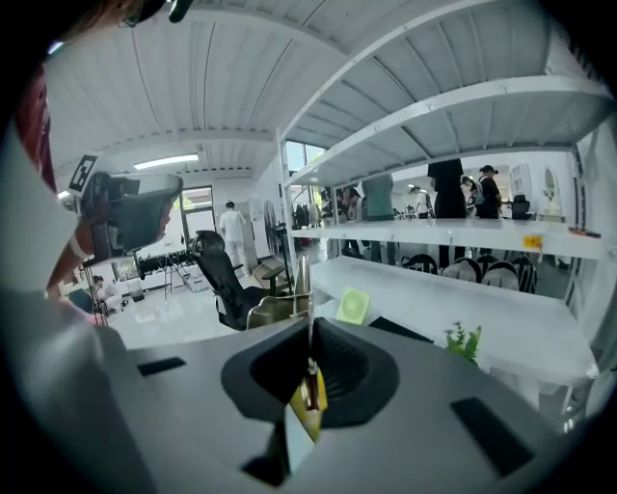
more remote of the surface at (335,231) and the surface at (374,171) - the surface at (374,171)
viewer distance to the surface at (322,134) - 44.0 inches
farther item, the surface at (242,148) vs the surface at (322,110) - the surface at (242,148)
